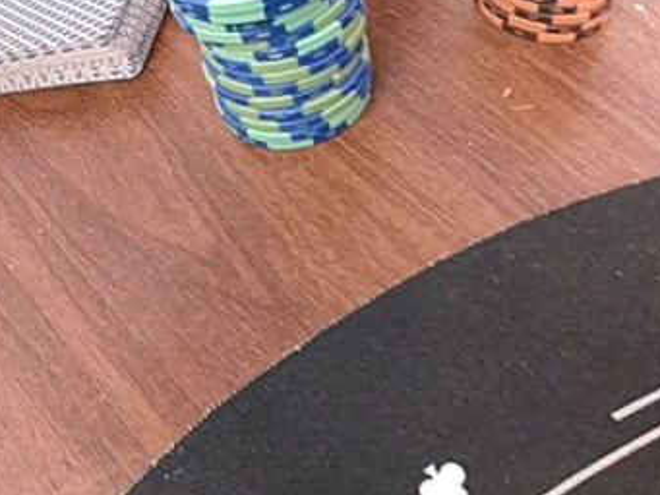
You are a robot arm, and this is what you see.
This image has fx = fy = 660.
Q: Is it the surface at [53, 312] or the surface at [465, 478] that's closer to the camera? Answer in a sentence.
A: Between the surface at [53, 312] and the surface at [465, 478], the one closer to the camera is the surface at [465, 478].
Q: What's the depth to the surface at [295, 291]? Report lengths in centimeters. Answer in a sentence.
A: Along the camera's viewing axis, the surface at [295, 291] is 14.1 cm out.
Q: The surface at [465, 478] is how far from the surface at [246, 188]? Report lengths in centimeters. Answer in a sentence.
A: Between the surface at [246, 188] and the surface at [465, 478], the distance is 8.4 cm.
Q: How far is it from the surface at [53, 312] over to the surface at [295, 291]? Report lengths in centimeters. Answer in a sentence.
A: The straight-line distance between the surface at [53, 312] and the surface at [295, 291] is 6.0 cm.
Q: For the log: distance between the surface at [163, 244] and the surface at [144, 339]? Report lengths in centimeters. Answer in a sentence.
A: Measured in 3D, the distance from the surface at [163, 244] to the surface at [144, 339] is 2.4 cm.
Q: How far away does the surface at [144, 339] sit from the point where this was shot? Report lengths in centimeters. Answer in a sentence.
A: Seen from the camera, the surface at [144, 339] lies at a depth of 14.1 cm.
Q: please estimate depth for the surface at [281, 53]
Report lengths in centimeters. Answer in a sentence.
A: The camera's distance to the surface at [281, 53] comes out to 13.6 cm.
Q: the depth at the surface at [246, 188]? Report lengths in centimeters. Answer in a sentence.
A: The surface at [246, 188] sits 15.6 cm from the camera.
